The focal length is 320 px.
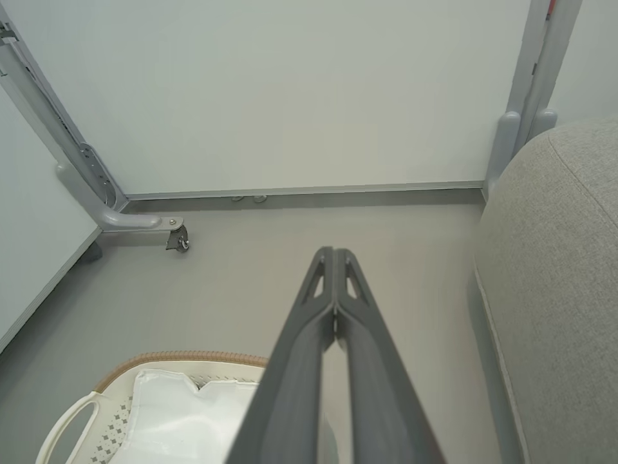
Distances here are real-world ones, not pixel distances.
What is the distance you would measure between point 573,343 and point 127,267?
0.906 metres

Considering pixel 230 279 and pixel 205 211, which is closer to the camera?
pixel 230 279

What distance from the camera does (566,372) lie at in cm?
23.5

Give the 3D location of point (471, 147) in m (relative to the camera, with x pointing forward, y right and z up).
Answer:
(0.666, 0.350, 0.182)

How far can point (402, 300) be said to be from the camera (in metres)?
0.600

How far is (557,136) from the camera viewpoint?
1.138ft

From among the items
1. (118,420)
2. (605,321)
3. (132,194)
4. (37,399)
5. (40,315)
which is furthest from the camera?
(132,194)

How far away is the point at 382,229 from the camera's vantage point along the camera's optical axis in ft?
2.494

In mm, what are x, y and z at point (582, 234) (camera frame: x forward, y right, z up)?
(256, 239, -2)

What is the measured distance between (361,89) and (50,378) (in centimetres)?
84.4

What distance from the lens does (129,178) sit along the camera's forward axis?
0.890 meters

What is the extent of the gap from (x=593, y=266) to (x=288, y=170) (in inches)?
25.21

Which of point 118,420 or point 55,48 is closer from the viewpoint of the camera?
point 118,420

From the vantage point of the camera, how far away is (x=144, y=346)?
63.1 centimetres

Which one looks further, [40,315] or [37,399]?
[40,315]

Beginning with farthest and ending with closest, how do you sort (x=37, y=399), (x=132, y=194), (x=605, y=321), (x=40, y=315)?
1. (x=132, y=194)
2. (x=40, y=315)
3. (x=37, y=399)
4. (x=605, y=321)

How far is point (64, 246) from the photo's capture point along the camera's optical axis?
726mm

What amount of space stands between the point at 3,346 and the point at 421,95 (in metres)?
0.939

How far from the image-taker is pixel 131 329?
671 mm

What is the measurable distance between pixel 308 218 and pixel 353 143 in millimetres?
233

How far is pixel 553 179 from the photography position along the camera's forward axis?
1.025ft

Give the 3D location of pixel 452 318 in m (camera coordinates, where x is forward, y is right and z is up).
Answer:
(0.550, 0.264, -0.156)

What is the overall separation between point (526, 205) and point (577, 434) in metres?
0.228
